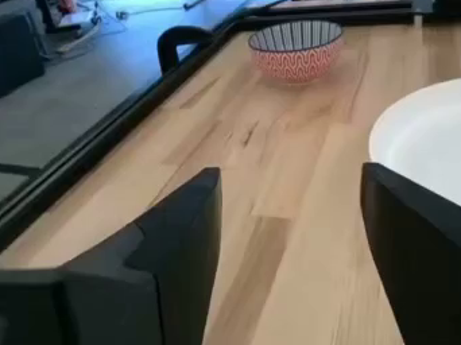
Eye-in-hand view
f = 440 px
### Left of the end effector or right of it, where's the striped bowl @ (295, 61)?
right

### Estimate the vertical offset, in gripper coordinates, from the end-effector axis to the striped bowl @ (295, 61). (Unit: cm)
down by 7.0 cm

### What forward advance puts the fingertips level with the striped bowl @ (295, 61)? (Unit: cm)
41.8 cm

